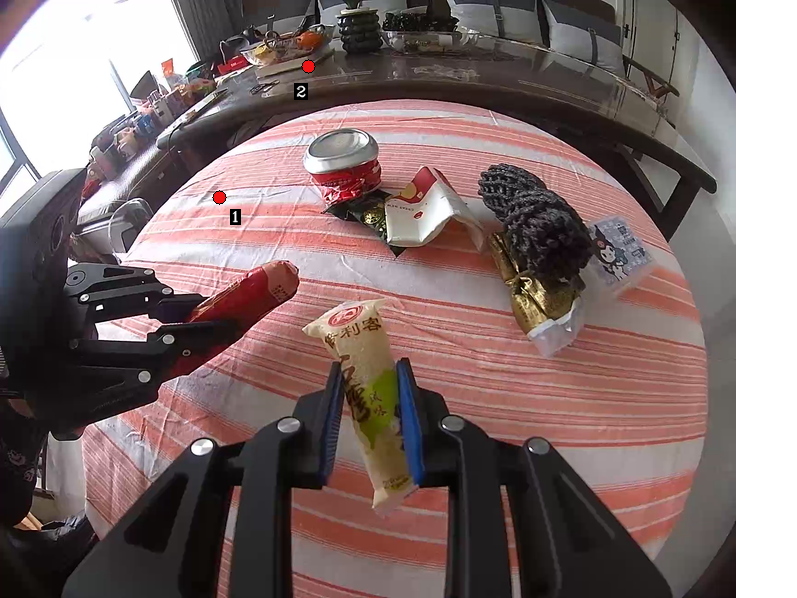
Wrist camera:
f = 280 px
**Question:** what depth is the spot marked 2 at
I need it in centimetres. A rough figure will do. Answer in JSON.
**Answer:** {"answer_cm": 48}

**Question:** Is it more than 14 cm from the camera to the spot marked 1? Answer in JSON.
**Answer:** {"answer": true}

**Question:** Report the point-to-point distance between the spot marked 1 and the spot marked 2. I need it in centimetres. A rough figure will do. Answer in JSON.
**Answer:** {"answer_cm": 47}

